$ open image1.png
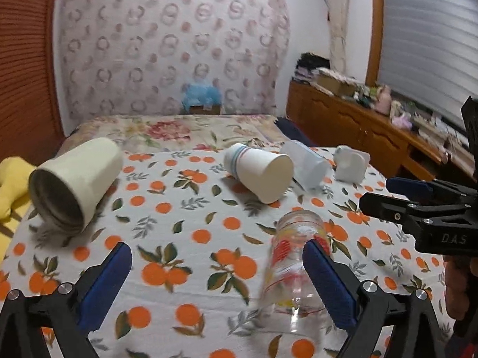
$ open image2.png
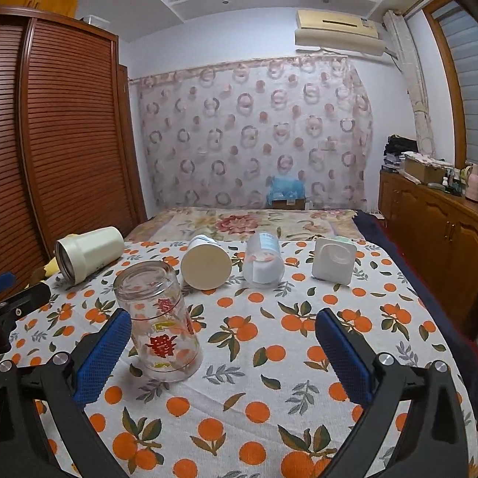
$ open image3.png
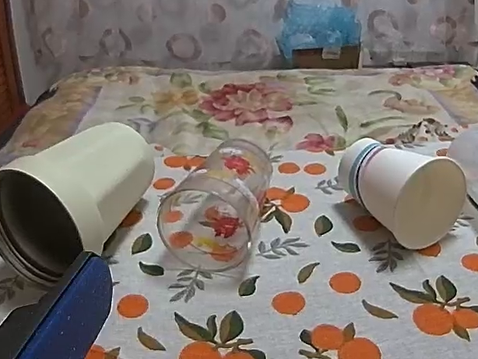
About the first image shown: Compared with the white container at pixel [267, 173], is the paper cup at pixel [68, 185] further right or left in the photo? left
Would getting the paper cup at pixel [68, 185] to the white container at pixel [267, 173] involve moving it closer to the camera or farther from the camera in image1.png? farther
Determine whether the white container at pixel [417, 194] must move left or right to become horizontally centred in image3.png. left
